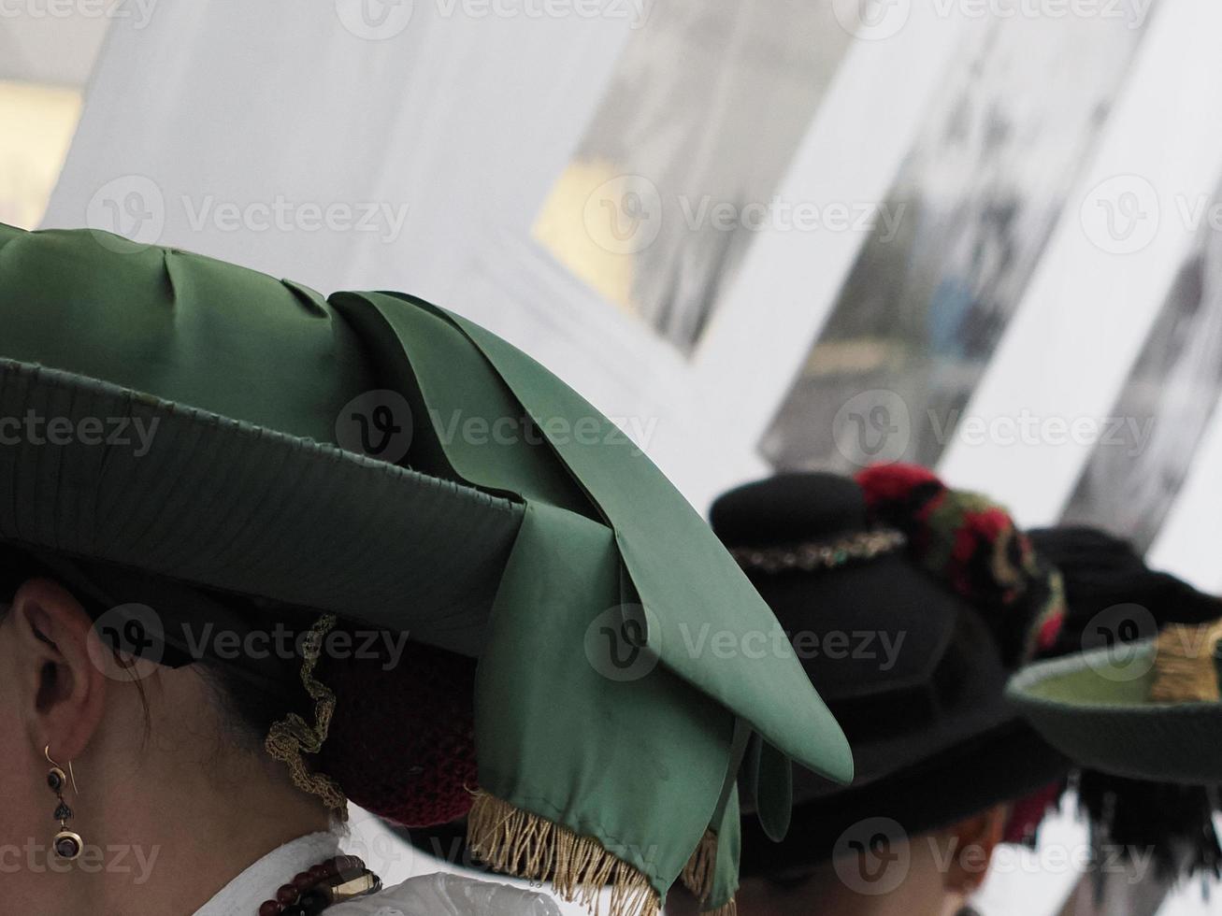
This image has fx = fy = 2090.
* **closer: the black hat at 898,645 or the gold earring at 63,809:** The gold earring
* **the gold earring at 63,809 overall length:** 41 mm
* **est. distance the gold earring at 63,809 to the black hat at 898,645:** 454 mm
